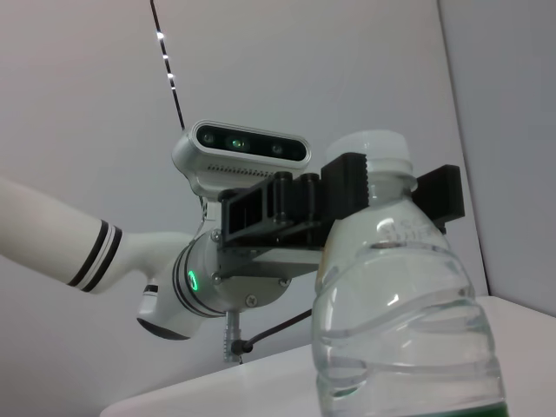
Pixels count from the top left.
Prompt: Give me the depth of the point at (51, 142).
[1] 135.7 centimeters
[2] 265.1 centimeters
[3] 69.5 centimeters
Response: [3]

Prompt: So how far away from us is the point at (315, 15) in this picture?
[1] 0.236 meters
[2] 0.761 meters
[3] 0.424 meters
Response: [2]

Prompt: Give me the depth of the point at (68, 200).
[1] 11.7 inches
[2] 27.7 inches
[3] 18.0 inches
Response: [2]

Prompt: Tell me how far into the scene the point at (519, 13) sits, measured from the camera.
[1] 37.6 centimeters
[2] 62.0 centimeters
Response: [2]

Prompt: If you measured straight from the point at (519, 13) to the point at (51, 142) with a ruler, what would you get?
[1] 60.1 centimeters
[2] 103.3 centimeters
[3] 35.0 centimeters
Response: [1]

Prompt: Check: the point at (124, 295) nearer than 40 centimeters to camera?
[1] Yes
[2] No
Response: [2]

